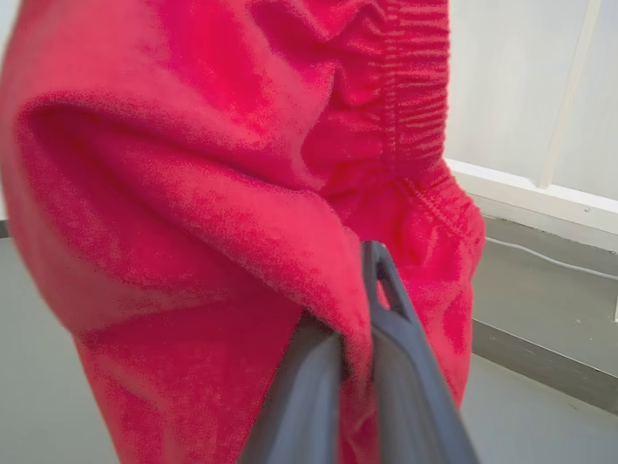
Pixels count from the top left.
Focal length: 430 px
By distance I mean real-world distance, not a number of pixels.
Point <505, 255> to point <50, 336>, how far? The 3D distance between point <505, 255> and point <50, 336> comes to 84.8 cm.
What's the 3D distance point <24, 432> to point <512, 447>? distance from point <24, 432> to point <512, 447> is roughly 68.2 cm
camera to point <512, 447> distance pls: The photo places point <512, 447> at a depth of 57.1 cm.
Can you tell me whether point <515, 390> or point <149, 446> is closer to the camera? Of point <515, 390> and point <149, 446>, nearest the camera position is point <149, 446>.
